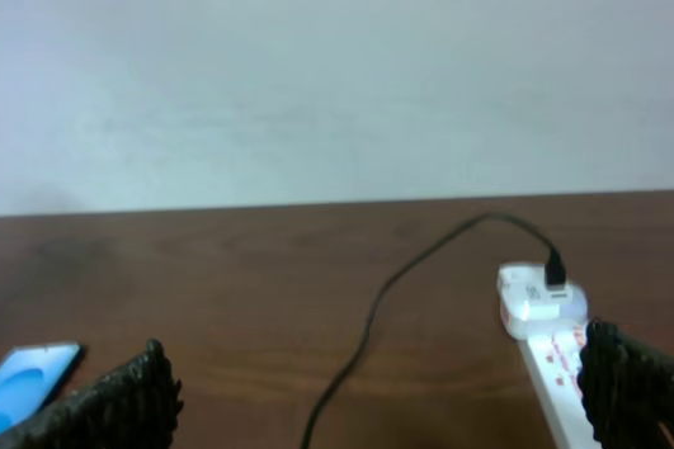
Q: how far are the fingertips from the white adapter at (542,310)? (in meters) 0.297 meters.
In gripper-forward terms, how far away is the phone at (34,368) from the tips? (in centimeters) 22.7 centimeters.
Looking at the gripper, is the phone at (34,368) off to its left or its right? Left.
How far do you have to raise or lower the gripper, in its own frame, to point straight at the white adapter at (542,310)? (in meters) Down 0.138 meters.
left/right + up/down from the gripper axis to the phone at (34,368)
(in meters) Left 0.321 meters and down 0.218 meters.
